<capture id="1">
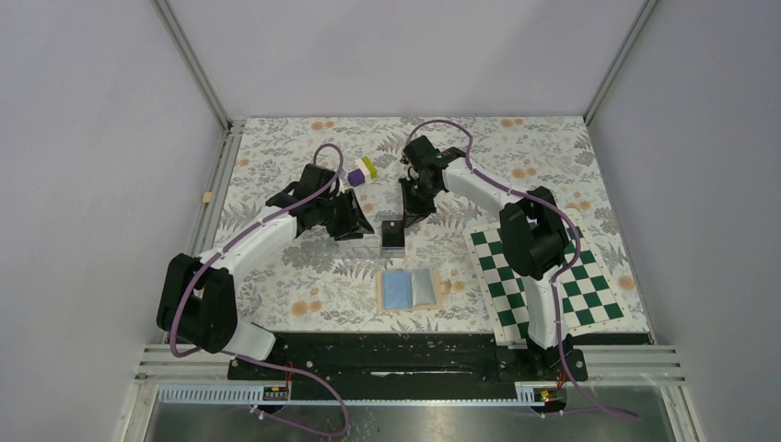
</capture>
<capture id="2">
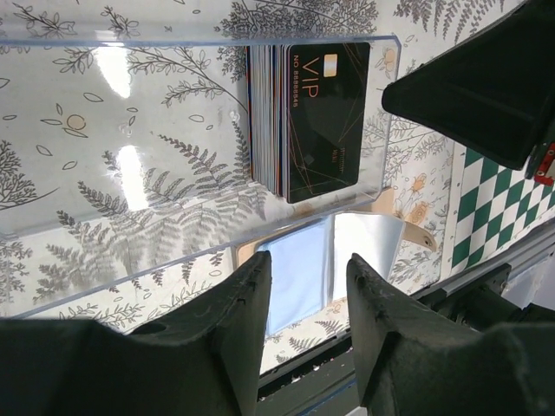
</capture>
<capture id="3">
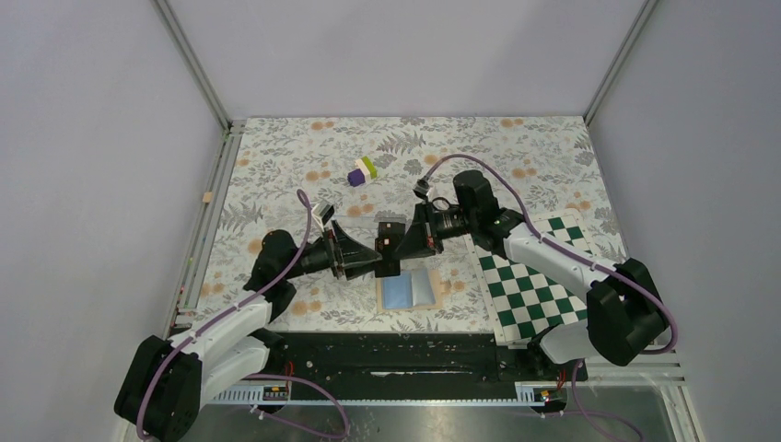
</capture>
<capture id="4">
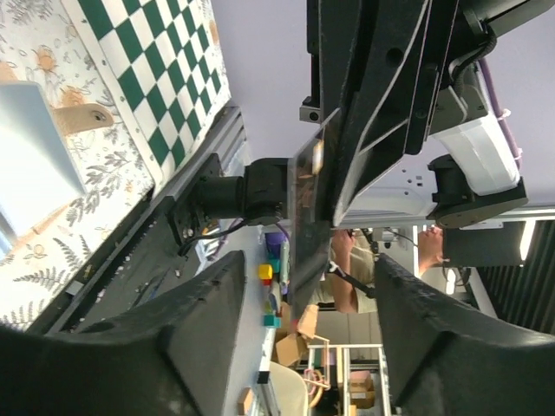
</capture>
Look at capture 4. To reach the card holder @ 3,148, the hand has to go left.
